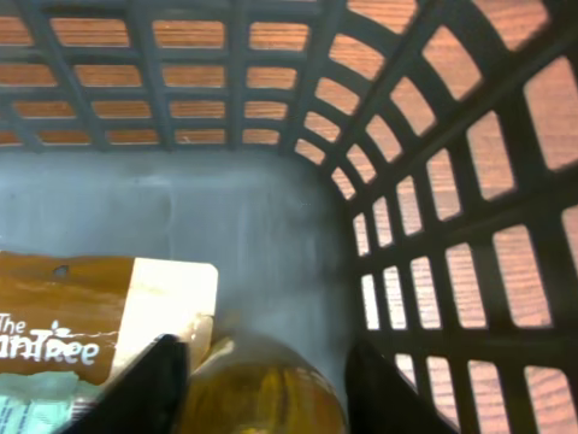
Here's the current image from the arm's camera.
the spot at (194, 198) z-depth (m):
0.22
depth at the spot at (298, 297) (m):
0.21
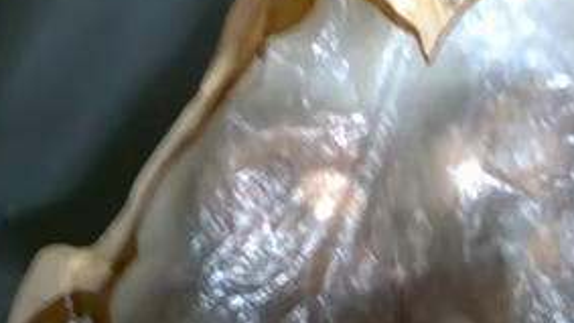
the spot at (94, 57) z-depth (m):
0.14
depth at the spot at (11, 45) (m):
0.13
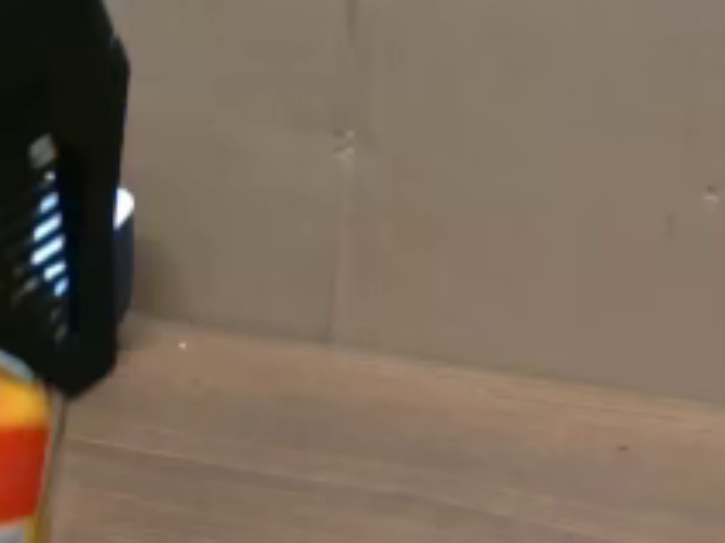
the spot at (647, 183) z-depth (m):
0.59
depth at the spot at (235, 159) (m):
0.64
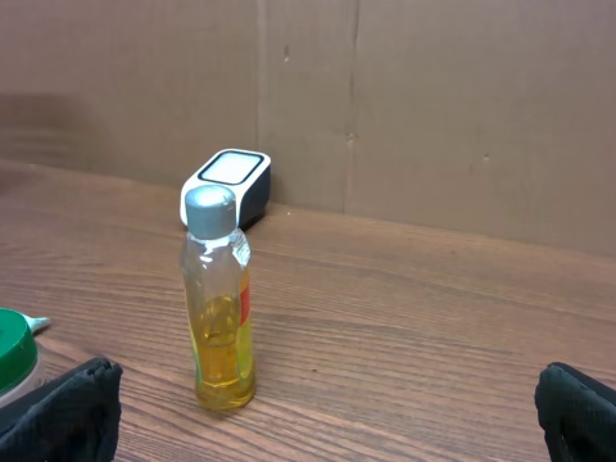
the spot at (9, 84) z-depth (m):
0.80
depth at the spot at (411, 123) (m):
0.57
